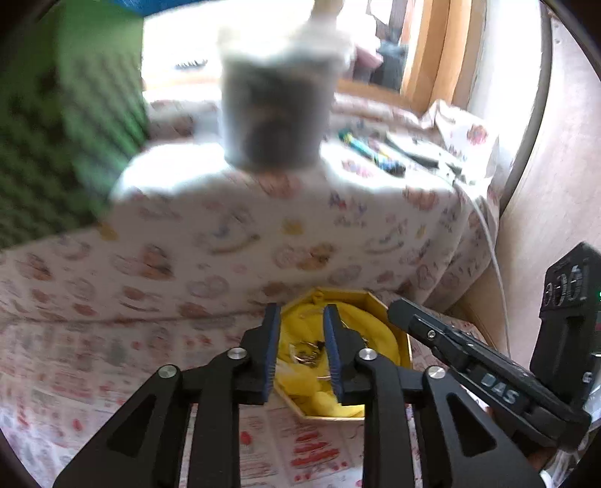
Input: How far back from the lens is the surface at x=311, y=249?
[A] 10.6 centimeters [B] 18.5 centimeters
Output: B
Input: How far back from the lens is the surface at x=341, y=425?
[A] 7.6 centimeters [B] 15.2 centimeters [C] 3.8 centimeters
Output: B
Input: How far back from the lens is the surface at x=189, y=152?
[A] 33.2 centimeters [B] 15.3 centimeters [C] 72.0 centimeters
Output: B
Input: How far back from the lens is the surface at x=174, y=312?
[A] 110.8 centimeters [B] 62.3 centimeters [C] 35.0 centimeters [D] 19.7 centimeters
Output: D
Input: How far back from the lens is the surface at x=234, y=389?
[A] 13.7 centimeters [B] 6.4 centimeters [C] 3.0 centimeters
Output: B
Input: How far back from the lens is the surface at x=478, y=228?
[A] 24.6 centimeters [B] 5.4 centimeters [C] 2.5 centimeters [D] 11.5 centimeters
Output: A
